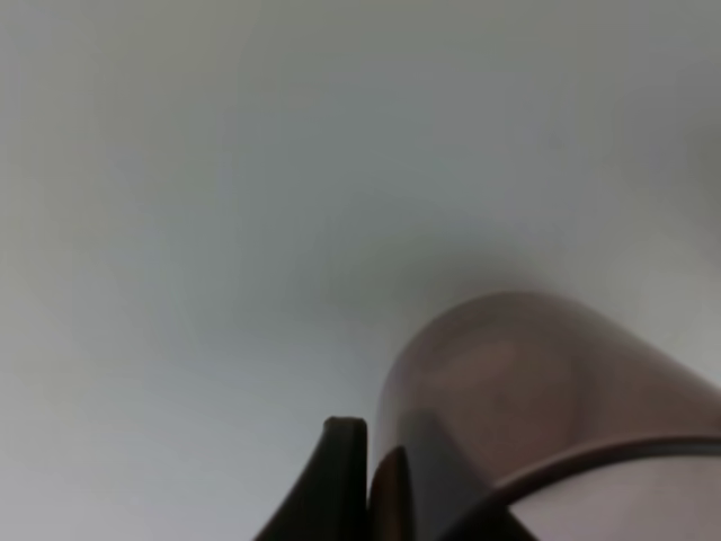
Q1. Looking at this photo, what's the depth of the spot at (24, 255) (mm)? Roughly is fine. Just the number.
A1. 171

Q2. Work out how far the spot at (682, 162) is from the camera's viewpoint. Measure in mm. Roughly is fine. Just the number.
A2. 164

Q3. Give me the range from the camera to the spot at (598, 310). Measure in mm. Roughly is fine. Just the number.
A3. 171

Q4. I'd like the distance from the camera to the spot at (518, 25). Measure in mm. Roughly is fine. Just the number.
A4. 160

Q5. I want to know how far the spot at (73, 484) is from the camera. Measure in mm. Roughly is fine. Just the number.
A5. 179

